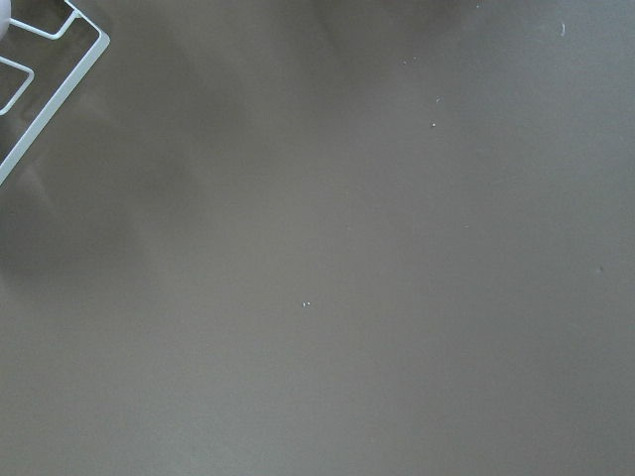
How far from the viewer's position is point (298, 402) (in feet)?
1.257

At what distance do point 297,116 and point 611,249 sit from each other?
271mm

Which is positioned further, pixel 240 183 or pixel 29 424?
pixel 29 424

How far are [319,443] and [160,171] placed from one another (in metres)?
0.259

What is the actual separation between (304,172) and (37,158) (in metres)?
0.210

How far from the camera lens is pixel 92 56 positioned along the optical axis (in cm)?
34.8

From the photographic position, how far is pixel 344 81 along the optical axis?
0.353m

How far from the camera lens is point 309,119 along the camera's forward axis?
35.7 centimetres

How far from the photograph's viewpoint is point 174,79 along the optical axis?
1.160 ft

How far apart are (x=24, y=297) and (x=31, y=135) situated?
13.1 centimetres

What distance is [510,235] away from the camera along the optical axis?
0.366m

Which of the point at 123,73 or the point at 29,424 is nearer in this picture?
the point at 123,73

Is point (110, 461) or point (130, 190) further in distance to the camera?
point (110, 461)

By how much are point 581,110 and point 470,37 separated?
4.06 inches

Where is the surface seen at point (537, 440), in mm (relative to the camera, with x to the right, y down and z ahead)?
(184, 168, 387)

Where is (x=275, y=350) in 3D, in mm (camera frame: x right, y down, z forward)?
(-35, 90, 378)

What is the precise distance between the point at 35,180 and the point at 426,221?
0.310m

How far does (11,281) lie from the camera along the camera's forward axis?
372 mm

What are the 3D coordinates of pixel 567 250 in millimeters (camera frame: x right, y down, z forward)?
(198, 8, 368)

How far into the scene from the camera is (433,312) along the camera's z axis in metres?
0.374

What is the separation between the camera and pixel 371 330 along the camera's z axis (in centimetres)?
37.6
